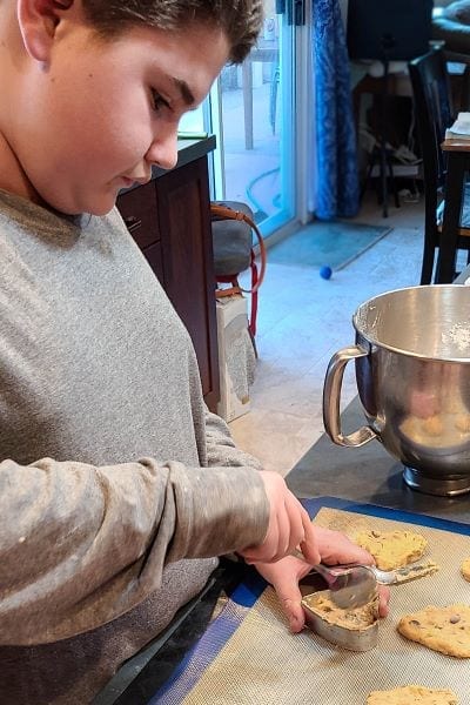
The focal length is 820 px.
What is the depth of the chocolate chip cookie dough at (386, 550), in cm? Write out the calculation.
Endpoints: (356, 543), (427, 542)
True span ≈ 7.1 cm
Span in the image = sqrt((427 - 356)^2 + (543 - 542)^2) = 71 px
Depth = focal length * true span / span in the image = 820 * 7.1 / 71 = 82.0 cm
